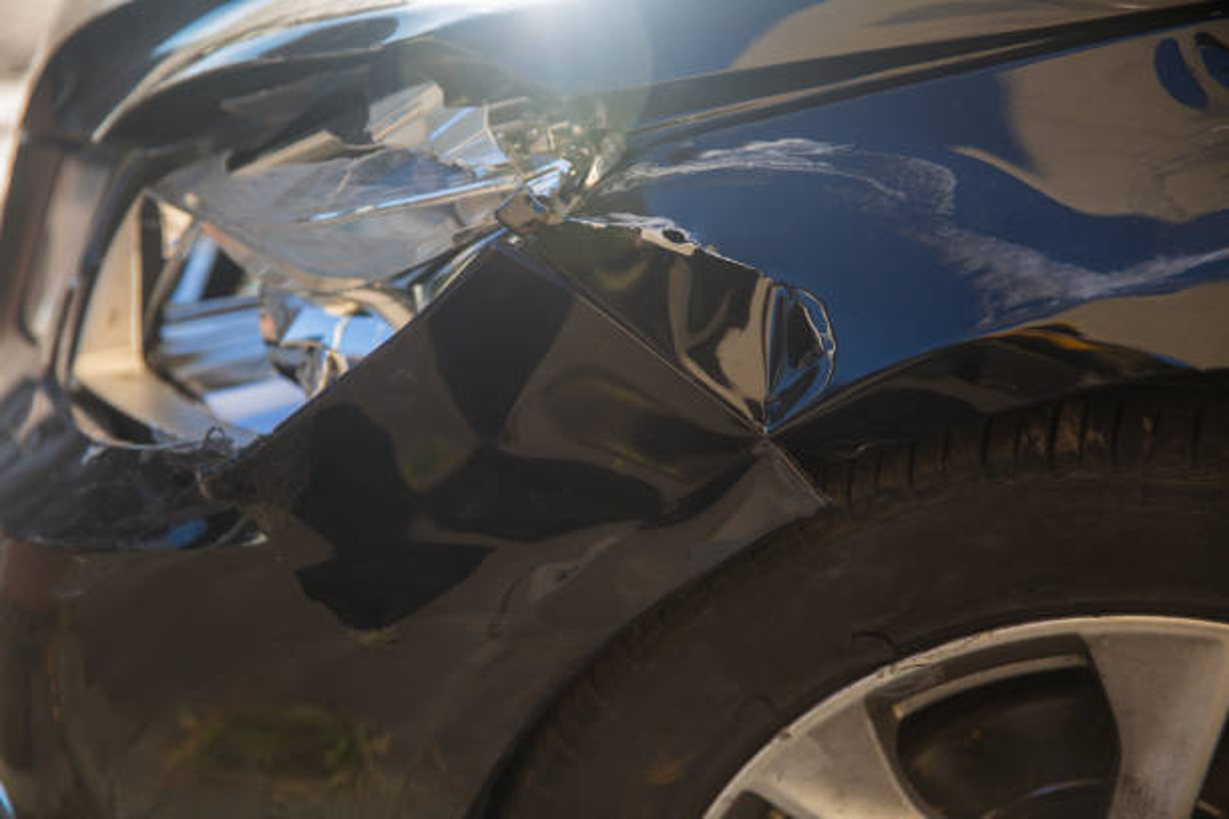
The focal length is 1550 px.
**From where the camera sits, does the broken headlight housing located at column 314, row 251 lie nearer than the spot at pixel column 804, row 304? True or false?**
False.

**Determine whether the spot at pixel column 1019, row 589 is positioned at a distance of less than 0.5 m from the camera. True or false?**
False.

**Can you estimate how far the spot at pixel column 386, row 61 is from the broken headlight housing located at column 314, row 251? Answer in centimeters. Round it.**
11

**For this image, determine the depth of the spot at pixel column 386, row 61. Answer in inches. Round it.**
30

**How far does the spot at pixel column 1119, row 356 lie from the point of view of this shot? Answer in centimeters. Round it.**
70

